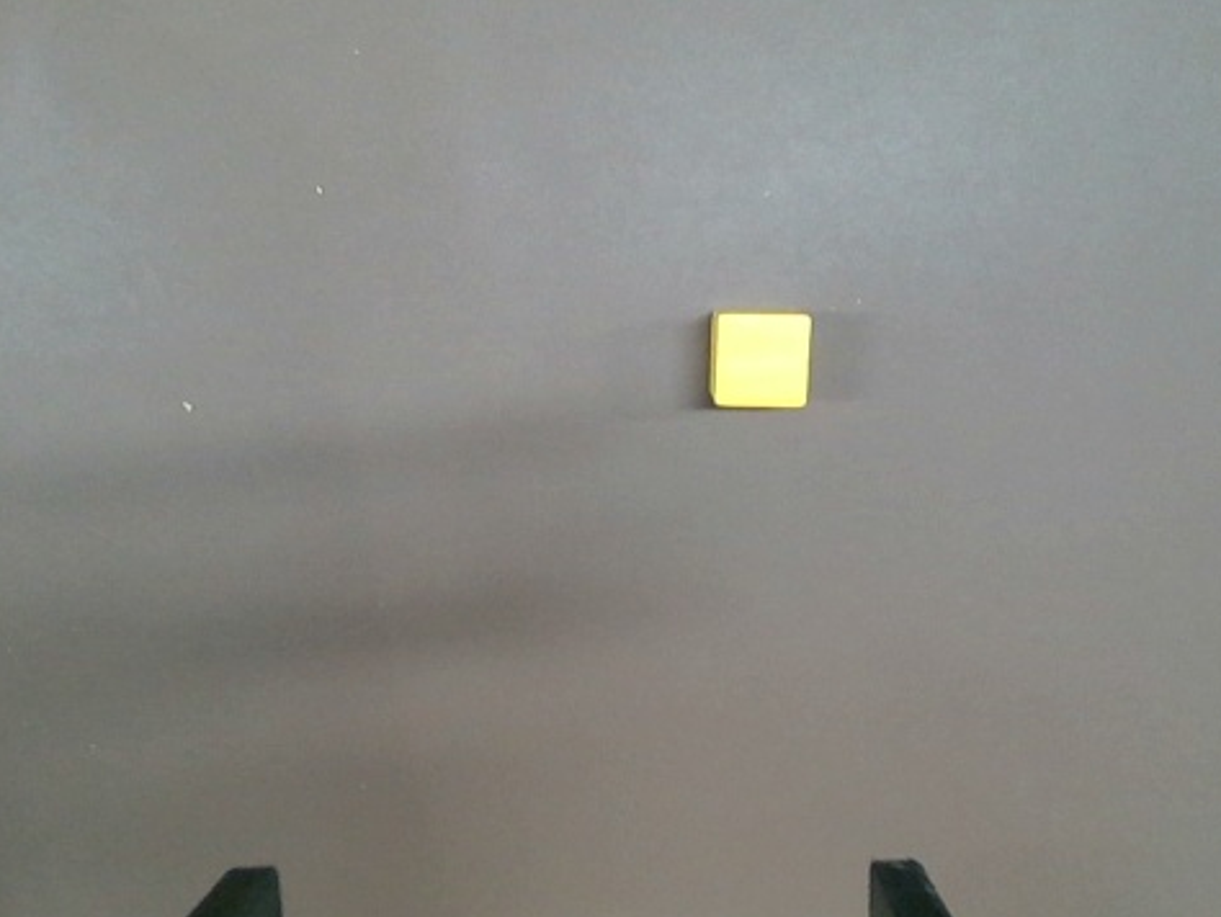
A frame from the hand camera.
How wide is the block at [761, 361] from the gripper's point of view? Roughly is fine. Tell me briefly.
Answer: For the block at [761, 361], the width is 5 centimeters.
